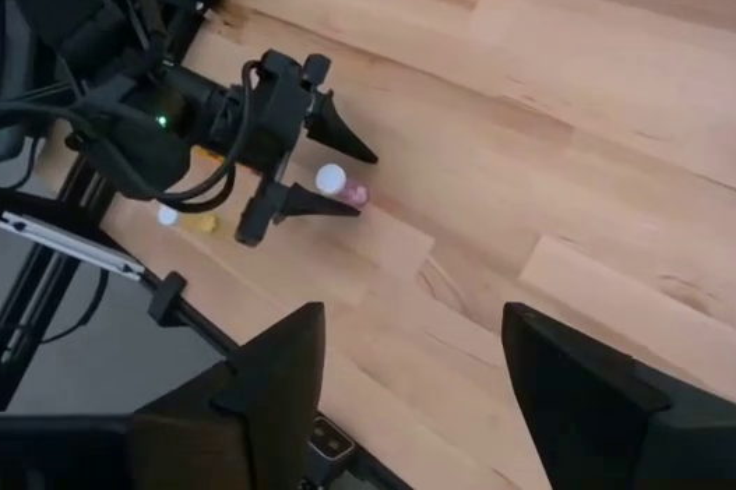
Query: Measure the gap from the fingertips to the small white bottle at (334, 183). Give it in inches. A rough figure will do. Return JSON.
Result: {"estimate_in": 11}
